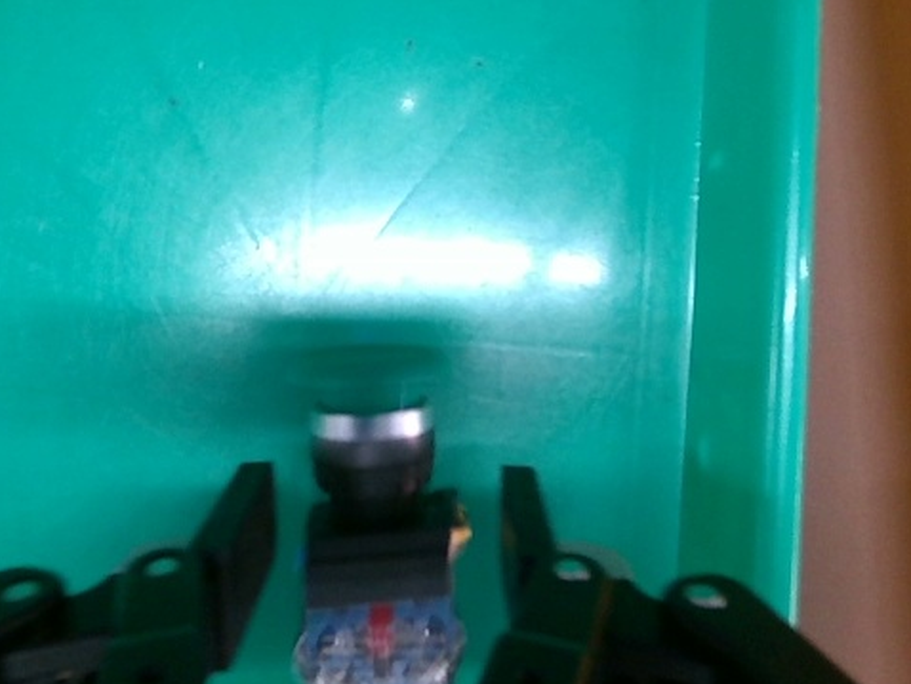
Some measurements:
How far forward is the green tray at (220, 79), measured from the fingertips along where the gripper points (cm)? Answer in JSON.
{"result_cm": 4.7}
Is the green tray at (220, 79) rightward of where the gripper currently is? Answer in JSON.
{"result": false}
